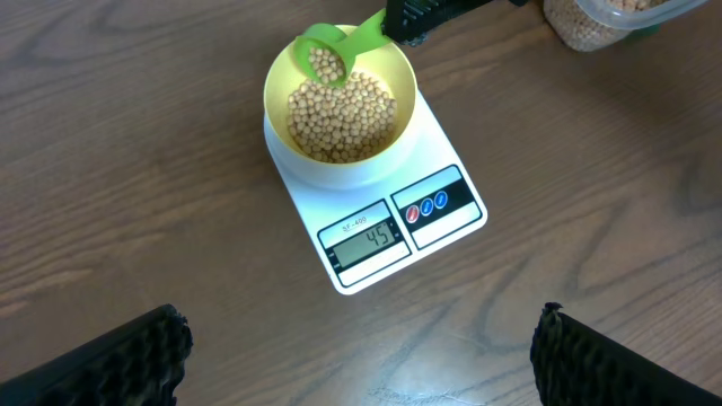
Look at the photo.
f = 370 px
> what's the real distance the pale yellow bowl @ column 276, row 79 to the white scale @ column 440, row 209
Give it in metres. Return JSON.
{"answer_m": 0.177}
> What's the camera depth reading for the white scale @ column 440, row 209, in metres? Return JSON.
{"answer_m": 0.328}
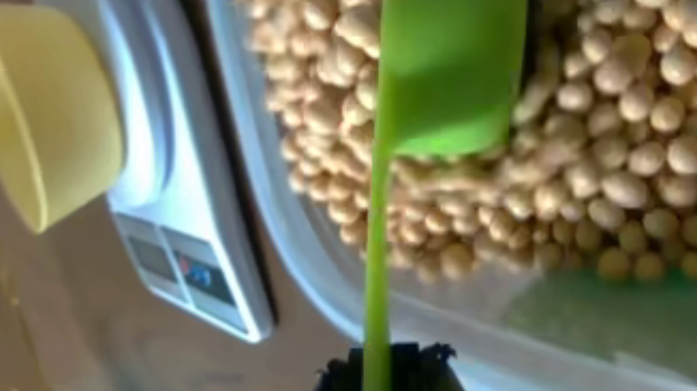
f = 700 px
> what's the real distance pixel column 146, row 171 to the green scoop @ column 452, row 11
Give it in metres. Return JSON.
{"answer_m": 0.259}
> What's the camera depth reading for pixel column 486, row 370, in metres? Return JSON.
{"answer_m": 0.131}
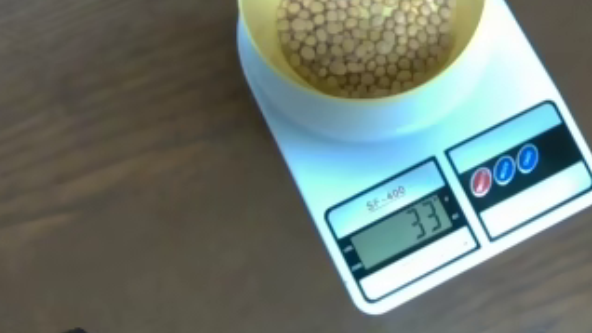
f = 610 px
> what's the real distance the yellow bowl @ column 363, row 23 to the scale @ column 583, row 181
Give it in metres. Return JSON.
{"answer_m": 0.146}
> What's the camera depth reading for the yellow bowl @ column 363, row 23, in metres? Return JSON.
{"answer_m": 0.315}
